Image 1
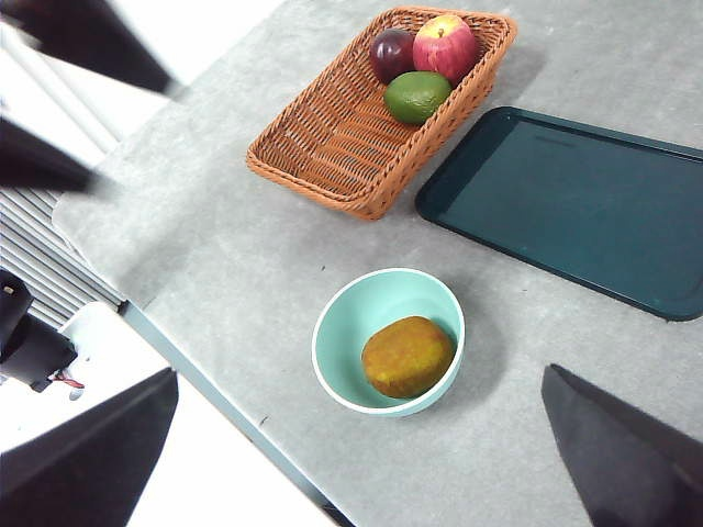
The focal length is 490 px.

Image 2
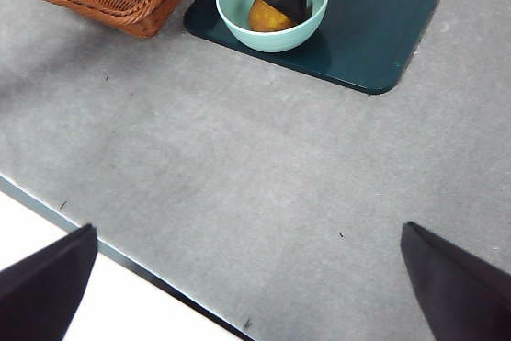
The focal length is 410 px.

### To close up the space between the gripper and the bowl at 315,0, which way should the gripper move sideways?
right

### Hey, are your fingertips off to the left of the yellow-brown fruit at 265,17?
yep

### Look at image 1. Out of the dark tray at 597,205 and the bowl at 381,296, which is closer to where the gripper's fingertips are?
bowl

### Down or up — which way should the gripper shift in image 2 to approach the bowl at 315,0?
up

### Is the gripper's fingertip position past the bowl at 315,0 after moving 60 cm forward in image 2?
yep

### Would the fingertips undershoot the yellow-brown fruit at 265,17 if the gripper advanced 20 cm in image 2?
yep

